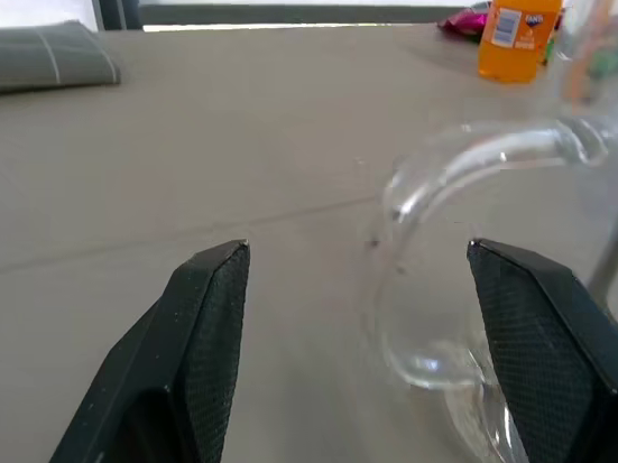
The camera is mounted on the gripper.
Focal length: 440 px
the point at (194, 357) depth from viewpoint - 64 mm
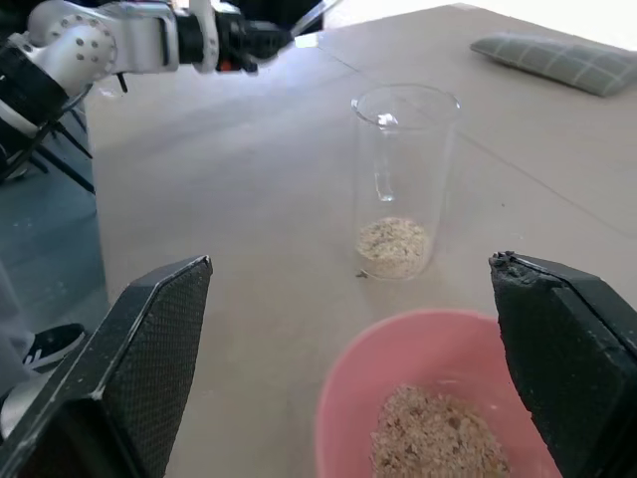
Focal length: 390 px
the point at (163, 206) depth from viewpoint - 393 mm
